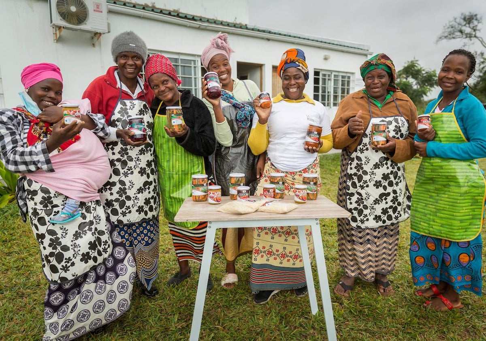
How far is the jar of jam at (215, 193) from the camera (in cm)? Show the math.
Opposite edges: (214, 185), (214, 204)
True span ≈ 13.3 cm
Span in the image = 204 - 185 = 19 px
Focal length ≈ 300 px
Distance = focal length · true span / span in the image = 300 · 13.3 / 19 = 210.0 cm
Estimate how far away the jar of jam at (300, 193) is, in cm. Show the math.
Opposite edges: (300, 184), (300, 203)
True span ≈ 13.2 cm
Span in the image = 203 - 184 = 19 px
Distance = focal length · true span / span in the image = 300 · 13.2 / 19 = 208.4 cm
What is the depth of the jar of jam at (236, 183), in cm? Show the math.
Opposite edges: (236, 173), (236, 199)
True span ≈ 19.1 cm
Span in the image = 199 - 173 = 26 px
Distance = focal length · true span / span in the image = 300 · 19.1 / 26 = 220.4 cm
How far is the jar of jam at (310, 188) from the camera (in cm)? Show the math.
Opposite edges: (310, 173), (310, 200)
True span ≈ 18.9 cm
Span in the image = 200 - 173 = 27 px
Distance = focal length · true span / span in the image = 300 · 18.9 / 27 = 210.0 cm
